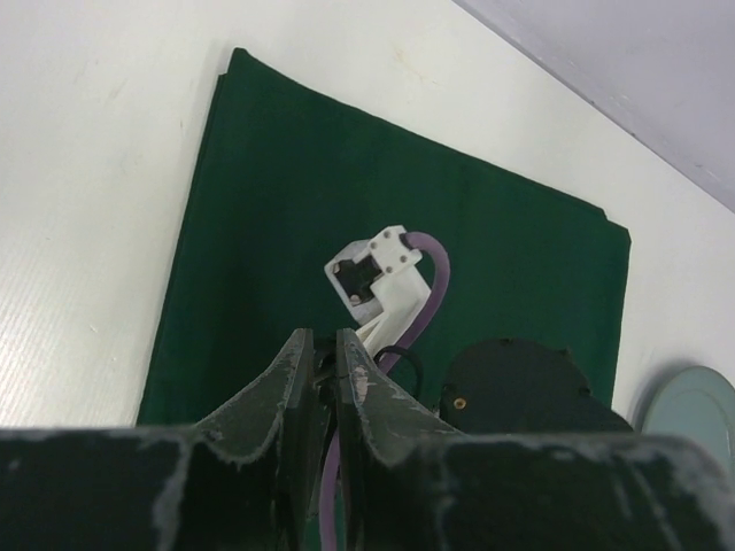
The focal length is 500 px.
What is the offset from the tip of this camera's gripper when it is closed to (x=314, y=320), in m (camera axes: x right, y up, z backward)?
(-0.029, -0.016, -0.233)

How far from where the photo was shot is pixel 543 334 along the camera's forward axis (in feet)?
1.655

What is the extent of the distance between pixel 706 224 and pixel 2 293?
30.31 inches

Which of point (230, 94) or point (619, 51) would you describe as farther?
point (619, 51)

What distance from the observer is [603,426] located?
179 mm

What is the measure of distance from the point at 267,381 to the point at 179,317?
0.844 feet

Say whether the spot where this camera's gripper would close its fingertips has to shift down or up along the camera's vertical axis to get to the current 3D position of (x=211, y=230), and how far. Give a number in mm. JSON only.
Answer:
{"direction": "up", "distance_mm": 52}

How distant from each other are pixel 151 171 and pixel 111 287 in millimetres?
84

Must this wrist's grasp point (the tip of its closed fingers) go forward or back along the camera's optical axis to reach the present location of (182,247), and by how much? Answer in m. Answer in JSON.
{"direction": "forward", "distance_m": 0.188}

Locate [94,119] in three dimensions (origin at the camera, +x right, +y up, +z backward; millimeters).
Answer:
(-183, 104, -317)

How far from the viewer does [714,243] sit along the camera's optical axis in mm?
680

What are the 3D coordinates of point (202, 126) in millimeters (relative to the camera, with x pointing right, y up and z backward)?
(-121, 109, -354)

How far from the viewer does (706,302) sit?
2.160 ft

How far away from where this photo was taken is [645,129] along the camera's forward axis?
0.611 meters

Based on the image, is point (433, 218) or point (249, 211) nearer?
point (249, 211)

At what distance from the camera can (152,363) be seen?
0.322 m

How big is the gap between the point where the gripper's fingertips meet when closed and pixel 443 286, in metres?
0.121

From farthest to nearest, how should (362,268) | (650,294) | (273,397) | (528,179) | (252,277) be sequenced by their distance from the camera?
1. (650,294)
2. (528,179)
3. (252,277)
4. (362,268)
5. (273,397)

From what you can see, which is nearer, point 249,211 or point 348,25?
point 249,211

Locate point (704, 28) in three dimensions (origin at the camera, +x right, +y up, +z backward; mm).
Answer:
(303, 224, -469)

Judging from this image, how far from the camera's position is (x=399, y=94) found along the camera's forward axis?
1.454 feet

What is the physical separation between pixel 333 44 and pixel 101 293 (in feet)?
0.891

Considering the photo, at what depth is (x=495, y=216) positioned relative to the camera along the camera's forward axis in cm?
48.4

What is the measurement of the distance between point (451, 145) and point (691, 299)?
395mm

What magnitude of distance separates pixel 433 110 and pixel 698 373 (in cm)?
46.0

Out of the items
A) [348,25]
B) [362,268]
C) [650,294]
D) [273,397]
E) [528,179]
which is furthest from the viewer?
[650,294]

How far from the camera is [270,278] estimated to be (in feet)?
1.203
